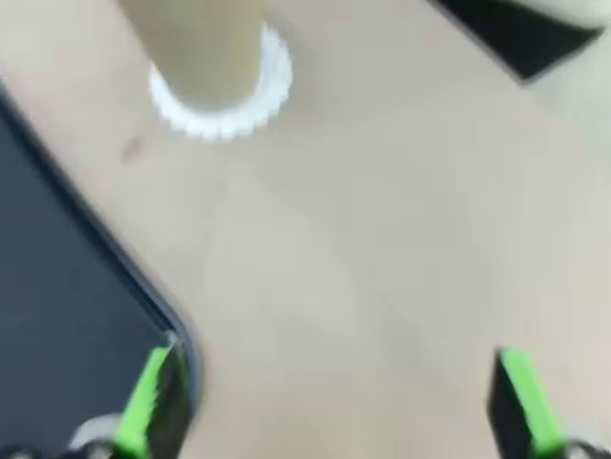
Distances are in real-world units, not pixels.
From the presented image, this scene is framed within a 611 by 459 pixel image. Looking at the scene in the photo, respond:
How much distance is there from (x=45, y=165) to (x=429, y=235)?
0.256m

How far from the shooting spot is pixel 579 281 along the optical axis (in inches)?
13.31

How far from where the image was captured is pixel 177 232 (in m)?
0.342

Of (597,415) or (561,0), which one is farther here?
(561,0)

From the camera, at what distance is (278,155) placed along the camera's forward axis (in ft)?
1.166

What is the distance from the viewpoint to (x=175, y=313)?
32.5 cm

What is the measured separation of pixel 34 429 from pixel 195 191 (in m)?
0.186

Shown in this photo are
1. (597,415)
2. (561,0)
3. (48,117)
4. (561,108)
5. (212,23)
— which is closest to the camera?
(212,23)

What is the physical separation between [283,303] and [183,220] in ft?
0.266

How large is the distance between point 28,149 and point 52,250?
3.02 inches

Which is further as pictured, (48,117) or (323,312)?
(48,117)

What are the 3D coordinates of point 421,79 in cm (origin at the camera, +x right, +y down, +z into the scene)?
(8.0, -10.5, 37.3)

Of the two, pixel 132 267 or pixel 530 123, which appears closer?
pixel 132 267

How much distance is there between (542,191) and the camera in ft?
1.160

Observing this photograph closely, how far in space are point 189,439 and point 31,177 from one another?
20.1 centimetres

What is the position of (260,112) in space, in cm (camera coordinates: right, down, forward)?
(-3.0, -7.7, 36.3)

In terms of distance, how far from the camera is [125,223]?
1.124 ft

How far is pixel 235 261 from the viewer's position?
1.109ft

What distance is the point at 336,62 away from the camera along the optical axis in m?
0.374

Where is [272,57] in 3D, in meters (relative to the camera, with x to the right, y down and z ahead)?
(-0.024, -0.119, 0.373)

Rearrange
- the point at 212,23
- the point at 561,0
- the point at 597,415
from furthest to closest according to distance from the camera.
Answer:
the point at 561,0 → the point at 597,415 → the point at 212,23

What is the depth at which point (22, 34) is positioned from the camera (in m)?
0.378

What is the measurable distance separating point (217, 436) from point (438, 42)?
0.306m
